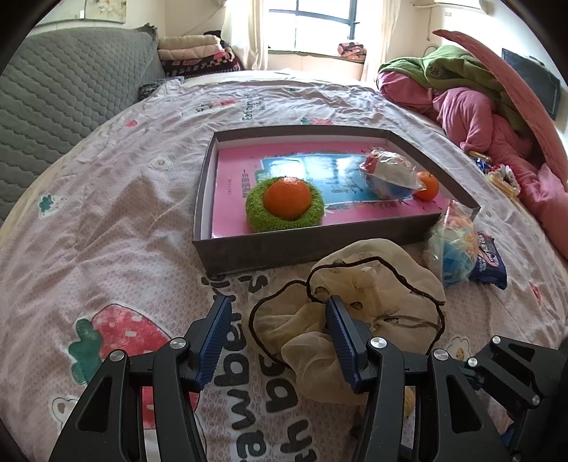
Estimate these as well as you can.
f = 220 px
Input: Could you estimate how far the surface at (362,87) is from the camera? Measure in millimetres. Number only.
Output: 734
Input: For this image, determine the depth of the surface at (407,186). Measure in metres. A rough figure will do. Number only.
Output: 0.18
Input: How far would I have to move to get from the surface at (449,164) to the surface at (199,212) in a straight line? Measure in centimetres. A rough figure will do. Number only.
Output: 48
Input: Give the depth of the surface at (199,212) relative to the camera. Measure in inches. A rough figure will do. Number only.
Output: 7
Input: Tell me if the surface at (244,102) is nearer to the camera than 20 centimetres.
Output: no
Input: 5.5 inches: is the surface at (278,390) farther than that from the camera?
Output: no
